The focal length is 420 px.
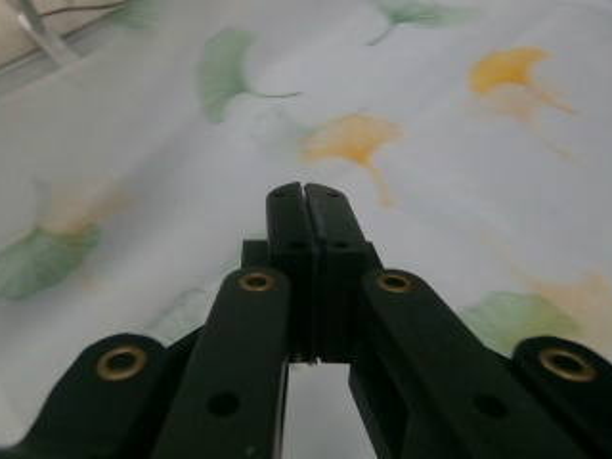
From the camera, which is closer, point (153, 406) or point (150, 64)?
point (153, 406)

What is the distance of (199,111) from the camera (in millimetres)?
230

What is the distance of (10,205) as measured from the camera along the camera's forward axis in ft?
0.630

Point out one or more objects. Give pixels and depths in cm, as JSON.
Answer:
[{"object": "leaf-printed cloth", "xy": [155, 144], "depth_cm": 21.6}]

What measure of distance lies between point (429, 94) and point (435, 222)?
88 mm

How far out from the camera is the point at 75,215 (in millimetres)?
190

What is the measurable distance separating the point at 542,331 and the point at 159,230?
0.163 meters

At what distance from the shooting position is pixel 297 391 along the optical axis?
5.93 inches

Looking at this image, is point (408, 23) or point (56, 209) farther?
point (408, 23)

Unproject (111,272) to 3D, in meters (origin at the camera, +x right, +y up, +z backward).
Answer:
(-0.085, -0.019, -0.174)

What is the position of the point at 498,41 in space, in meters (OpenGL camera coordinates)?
(0.118, 0.116, -0.265)

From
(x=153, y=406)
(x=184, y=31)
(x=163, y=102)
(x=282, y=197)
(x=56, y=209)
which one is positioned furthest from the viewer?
(x=184, y=31)

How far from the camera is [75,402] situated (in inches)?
2.02

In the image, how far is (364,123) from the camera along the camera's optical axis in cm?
22.5

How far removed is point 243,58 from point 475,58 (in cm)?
14.0

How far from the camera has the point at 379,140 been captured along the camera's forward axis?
21.8 centimetres

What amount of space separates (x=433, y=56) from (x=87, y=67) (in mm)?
216

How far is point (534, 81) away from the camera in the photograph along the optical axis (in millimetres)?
244
